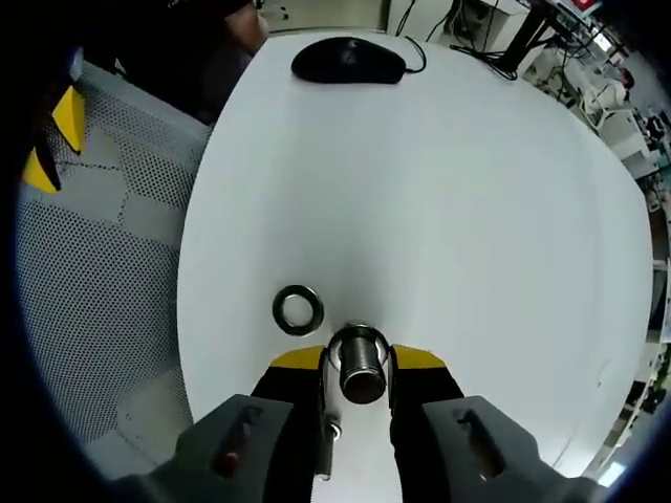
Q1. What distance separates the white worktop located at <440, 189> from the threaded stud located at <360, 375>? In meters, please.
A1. 0.143 m or so.

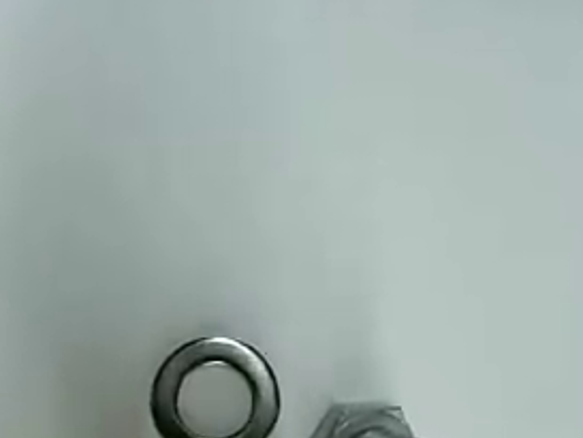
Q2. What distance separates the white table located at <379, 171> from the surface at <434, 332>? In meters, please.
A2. 0.055 m or so.

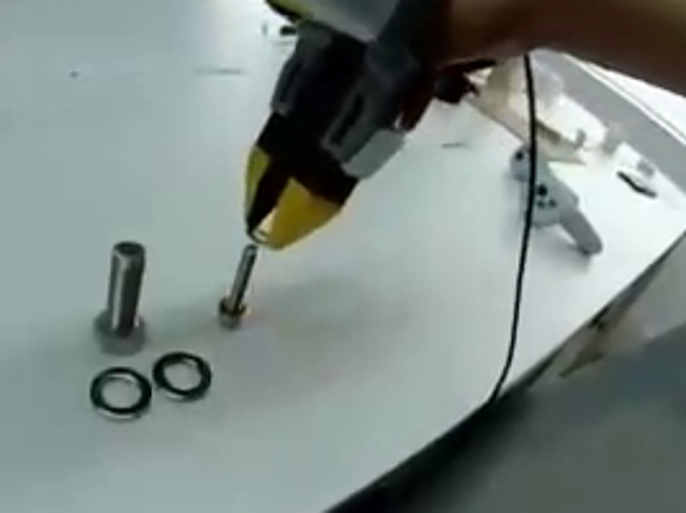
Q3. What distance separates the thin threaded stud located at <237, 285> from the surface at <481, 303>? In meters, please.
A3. 0.251 m or so.

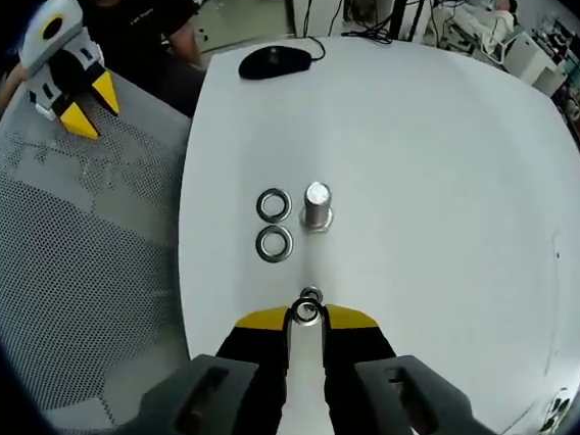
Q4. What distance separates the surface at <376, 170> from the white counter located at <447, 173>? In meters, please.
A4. 0.097 m or so.

